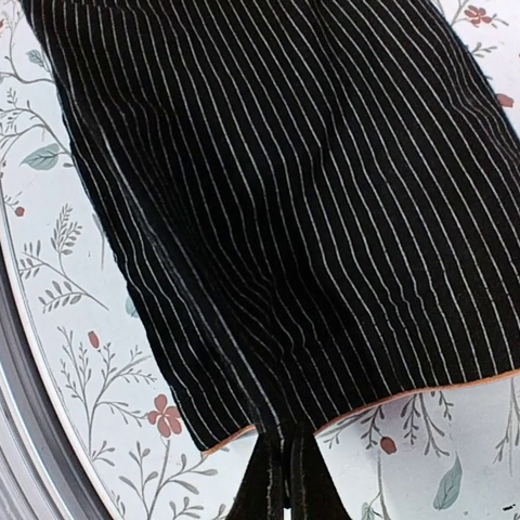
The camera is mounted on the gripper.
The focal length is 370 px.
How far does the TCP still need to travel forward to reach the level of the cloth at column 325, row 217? ~60 mm
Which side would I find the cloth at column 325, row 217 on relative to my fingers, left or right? right
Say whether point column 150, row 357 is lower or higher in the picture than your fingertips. higher
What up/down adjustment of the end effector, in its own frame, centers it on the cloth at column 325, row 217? up by 46 mm
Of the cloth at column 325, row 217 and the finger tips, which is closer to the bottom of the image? the finger tips
